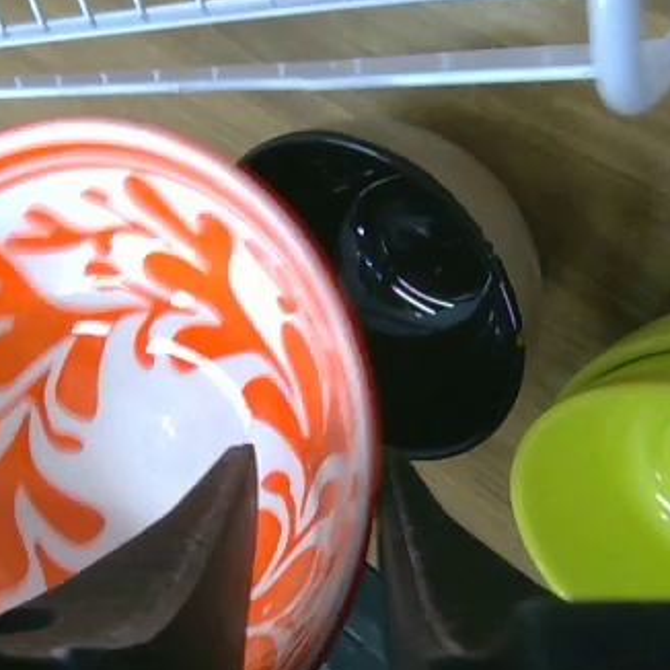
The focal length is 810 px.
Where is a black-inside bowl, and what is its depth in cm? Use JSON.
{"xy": [428, 286], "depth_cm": 28.1}
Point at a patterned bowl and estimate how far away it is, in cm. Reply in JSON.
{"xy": [85, 311], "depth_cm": 17.9}
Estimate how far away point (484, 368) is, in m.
0.26
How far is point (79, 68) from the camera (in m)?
0.35
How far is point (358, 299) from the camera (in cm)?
29.4
